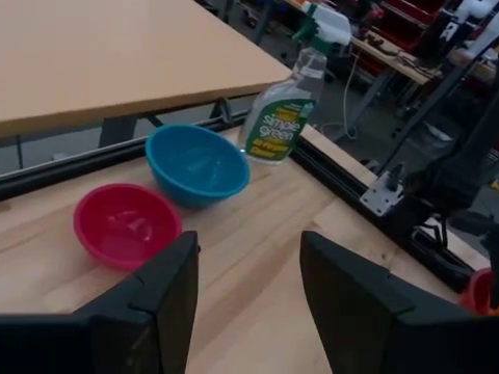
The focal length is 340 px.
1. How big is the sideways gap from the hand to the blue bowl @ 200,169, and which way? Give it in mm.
52 mm to the left.
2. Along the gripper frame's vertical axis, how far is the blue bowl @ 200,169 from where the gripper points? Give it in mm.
97 mm down.
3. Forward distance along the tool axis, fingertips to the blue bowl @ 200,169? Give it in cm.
42.0 cm.
